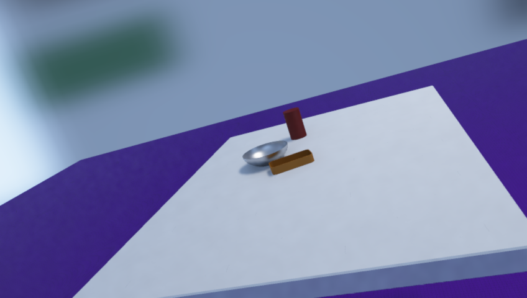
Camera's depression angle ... 14°
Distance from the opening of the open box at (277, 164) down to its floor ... 0.6 inches
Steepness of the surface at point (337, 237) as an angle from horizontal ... 0°
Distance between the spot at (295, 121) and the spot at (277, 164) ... 7.5 inches
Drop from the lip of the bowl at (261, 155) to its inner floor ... 0.9 inches
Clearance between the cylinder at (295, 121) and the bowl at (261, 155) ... 3.4 inches
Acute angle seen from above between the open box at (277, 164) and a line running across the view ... 7°
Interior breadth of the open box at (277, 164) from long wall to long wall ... 1.7 inches
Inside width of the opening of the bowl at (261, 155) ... 4.1 inches
